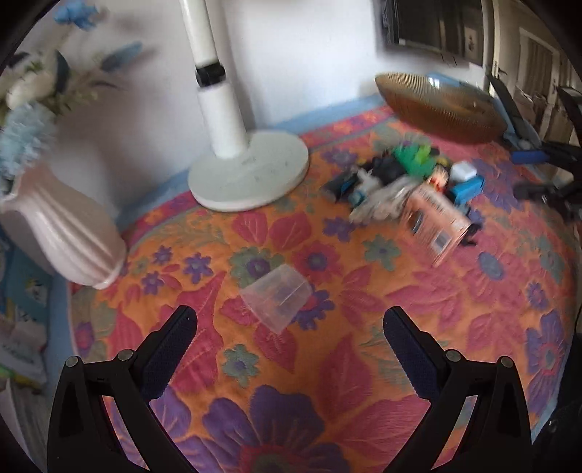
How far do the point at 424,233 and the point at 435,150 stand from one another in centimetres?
15.7

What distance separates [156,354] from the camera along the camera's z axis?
0.065 metres

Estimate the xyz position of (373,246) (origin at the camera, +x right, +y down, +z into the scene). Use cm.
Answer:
(7.4, 0.3, 18.5)

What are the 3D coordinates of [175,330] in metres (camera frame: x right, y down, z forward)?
(-0.048, 0.038, 0.082)

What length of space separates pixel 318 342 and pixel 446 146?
351 mm

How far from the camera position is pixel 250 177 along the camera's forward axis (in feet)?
0.787

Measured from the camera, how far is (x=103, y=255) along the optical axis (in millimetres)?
176

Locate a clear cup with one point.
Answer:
(278, 298)

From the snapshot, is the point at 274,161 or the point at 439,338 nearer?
the point at 439,338

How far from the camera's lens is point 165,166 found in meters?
0.300

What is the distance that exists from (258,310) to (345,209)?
0.125 meters

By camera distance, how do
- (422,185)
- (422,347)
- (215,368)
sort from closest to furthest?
1. (422,347)
2. (215,368)
3. (422,185)

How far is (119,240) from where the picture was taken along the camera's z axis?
0.209m

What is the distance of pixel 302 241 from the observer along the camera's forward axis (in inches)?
7.80

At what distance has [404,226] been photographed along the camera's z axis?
19.2cm

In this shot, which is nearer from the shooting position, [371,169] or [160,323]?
[160,323]

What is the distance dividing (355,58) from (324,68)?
9.8cm

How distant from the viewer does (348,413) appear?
0.364 ft
